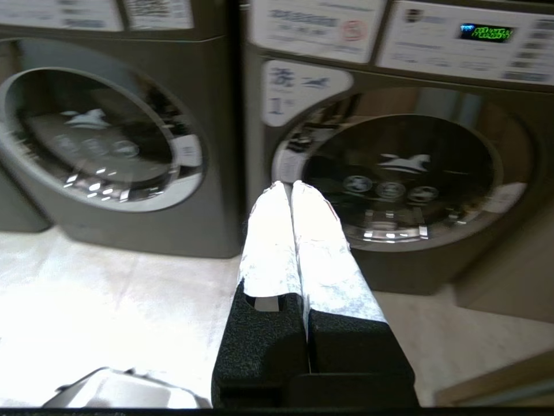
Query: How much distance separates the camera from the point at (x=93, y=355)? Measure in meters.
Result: The camera sees the point at (x=93, y=355) at a depth of 1.149 m.
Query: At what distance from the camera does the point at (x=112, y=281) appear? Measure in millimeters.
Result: Seen from the camera, the point at (x=112, y=281) lies at a depth of 1289 mm.
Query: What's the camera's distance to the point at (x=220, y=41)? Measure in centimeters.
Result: From the lens, the point at (x=220, y=41) is about 66.3 cm away.
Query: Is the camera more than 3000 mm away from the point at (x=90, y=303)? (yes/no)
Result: no
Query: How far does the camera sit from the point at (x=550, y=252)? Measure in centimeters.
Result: The distance between the lens and the point at (x=550, y=252) is 95.1 cm.
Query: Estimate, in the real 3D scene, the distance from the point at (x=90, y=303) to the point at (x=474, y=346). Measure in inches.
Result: The real-world distance between the point at (x=90, y=303) and the point at (x=474, y=346) is approximately 50.2 in.
